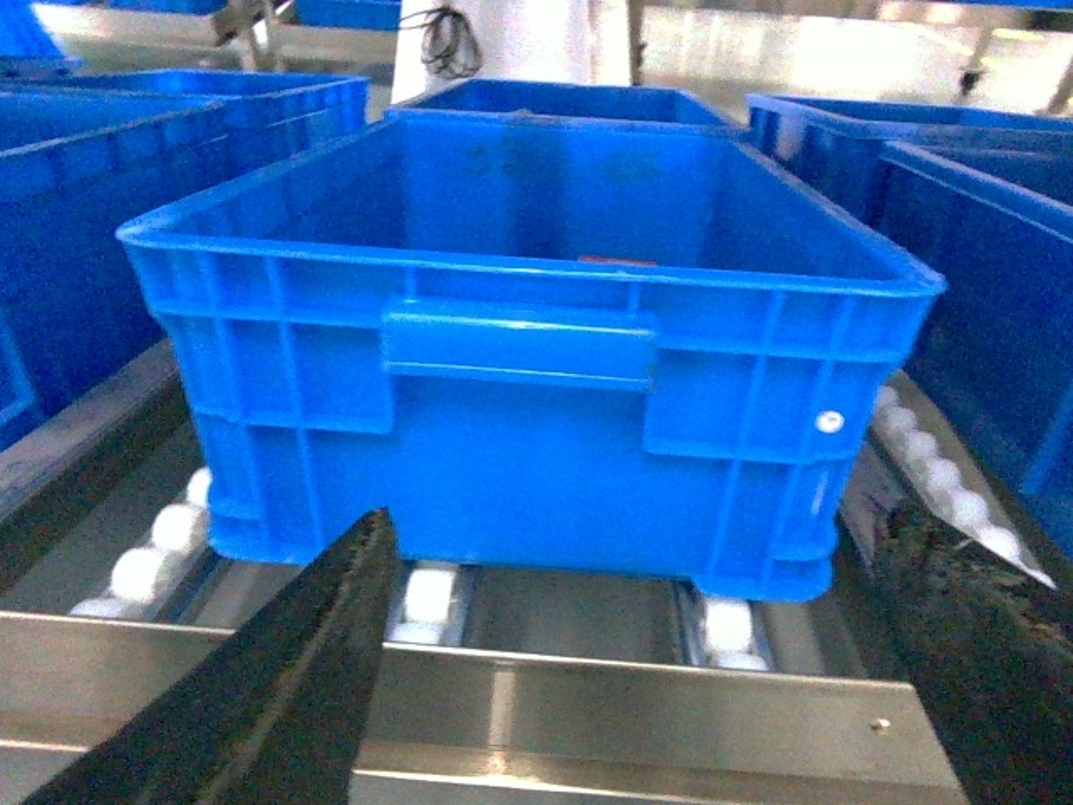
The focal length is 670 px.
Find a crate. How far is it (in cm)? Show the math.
Pixel: (475, 322)
Edges: (161, 320), (885, 375)
Apparent size = √((885 - 161)² + (375 - 320)²) = 726 px
Actual size ≈ 28.8 cm
Depth = focal length · actual size / apparent size = 670 · 28.8 / 726 = 26.6 cm
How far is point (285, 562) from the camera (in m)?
0.32
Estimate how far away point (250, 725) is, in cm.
6.3
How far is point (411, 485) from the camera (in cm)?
29.0
